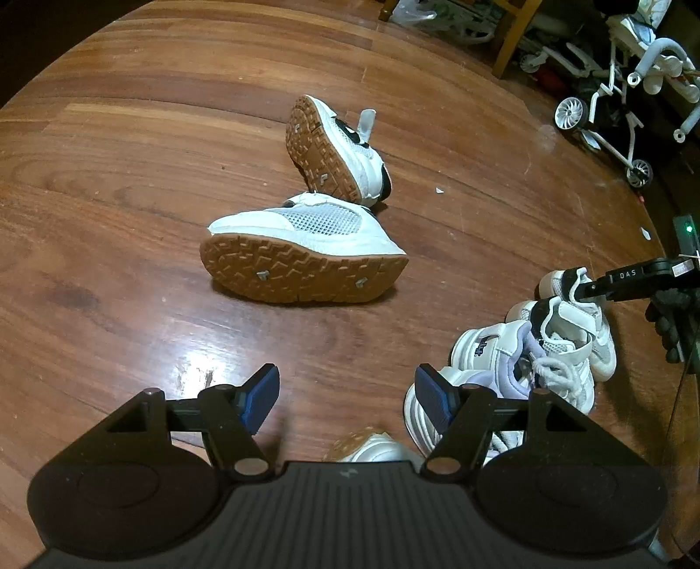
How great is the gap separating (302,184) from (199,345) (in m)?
0.196

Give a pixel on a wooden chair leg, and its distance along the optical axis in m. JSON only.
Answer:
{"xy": [512, 39], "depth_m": 0.626}

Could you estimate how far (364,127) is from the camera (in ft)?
1.141

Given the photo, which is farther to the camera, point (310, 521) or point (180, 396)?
point (180, 396)

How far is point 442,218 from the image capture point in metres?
0.375

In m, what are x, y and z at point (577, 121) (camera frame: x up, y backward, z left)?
(0.475, -0.653, -0.643)

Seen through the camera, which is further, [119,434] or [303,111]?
[303,111]

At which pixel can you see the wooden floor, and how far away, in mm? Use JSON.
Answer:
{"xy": [131, 184], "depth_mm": 276}

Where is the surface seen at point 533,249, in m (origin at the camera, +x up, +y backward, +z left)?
(0.060, -0.413, -0.267)

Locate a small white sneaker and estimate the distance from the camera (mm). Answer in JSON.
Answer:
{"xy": [568, 332], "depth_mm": 291}

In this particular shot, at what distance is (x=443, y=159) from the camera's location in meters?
0.434

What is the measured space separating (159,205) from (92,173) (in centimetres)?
11.2

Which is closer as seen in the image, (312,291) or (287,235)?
(287,235)

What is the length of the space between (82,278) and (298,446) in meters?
0.239

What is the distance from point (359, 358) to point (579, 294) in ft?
0.885

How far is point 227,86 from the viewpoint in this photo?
38.4 cm

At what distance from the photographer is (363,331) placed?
0.282 meters

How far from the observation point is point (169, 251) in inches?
10.25

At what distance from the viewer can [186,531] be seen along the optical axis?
0.038 m

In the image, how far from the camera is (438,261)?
1.126 feet
